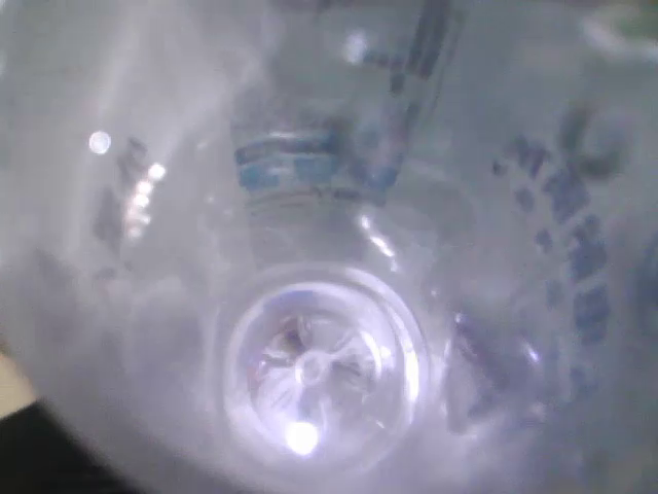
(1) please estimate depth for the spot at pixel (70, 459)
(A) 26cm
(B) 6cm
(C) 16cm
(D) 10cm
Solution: B
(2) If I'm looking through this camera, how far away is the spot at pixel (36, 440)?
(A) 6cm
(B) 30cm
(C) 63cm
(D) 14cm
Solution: A
